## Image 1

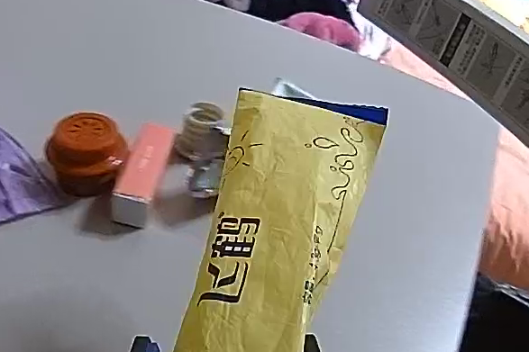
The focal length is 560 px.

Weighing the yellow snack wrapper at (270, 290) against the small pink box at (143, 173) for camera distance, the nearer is the yellow snack wrapper.
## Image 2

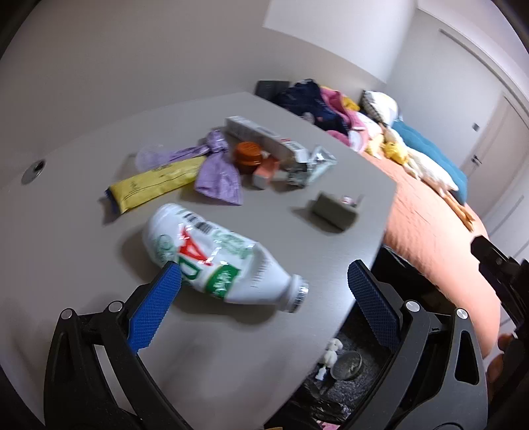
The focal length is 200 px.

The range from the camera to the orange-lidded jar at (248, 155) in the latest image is 26 cm.
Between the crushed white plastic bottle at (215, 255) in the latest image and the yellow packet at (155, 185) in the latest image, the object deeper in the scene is the yellow packet.
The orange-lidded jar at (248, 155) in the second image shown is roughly 4 cm across.
